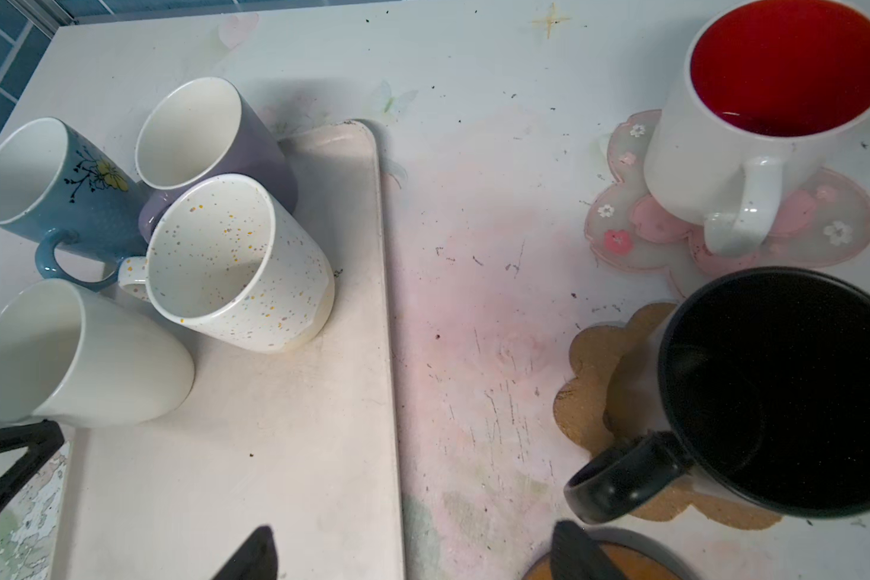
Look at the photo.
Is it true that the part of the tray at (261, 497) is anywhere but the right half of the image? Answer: yes
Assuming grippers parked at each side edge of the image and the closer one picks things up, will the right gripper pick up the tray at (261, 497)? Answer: no
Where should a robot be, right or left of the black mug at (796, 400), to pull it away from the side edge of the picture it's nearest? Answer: left
